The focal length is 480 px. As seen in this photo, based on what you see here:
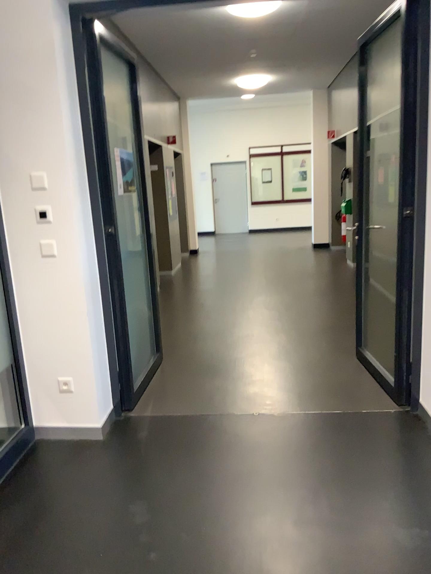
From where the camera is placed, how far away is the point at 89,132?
2.74m

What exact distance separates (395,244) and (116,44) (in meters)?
2.21

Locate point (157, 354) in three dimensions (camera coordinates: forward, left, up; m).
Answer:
(4.05, 0.50, -0.58)

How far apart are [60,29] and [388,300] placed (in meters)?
2.66

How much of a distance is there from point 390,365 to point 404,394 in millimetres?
310

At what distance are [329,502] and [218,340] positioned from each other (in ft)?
7.87

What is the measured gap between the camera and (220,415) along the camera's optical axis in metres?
3.05

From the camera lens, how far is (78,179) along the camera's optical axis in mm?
2672

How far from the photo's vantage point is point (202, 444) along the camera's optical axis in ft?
8.89

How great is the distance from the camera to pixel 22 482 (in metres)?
2.45

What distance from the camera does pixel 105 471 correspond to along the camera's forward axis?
98.7 inches

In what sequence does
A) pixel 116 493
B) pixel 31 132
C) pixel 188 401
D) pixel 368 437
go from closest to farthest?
pixel 116 493 < pixel 31 132 < pixel 368 437 < pixel 188 401

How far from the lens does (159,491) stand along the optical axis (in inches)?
91.0

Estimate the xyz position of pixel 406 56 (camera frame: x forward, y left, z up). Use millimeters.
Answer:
(2641, -1047, 1265)

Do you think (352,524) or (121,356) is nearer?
(352,524)

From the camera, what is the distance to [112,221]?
2.91 m

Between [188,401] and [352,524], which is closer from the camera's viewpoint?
[352,524]

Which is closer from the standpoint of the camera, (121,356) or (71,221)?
(71,221)

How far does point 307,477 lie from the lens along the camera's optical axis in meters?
2.34

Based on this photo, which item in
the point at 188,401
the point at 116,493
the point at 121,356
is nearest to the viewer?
the point at 116,493

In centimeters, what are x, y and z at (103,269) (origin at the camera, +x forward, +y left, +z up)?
(288, 68, 10)

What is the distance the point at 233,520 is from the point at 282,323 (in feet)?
9.53

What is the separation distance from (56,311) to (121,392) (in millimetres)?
749
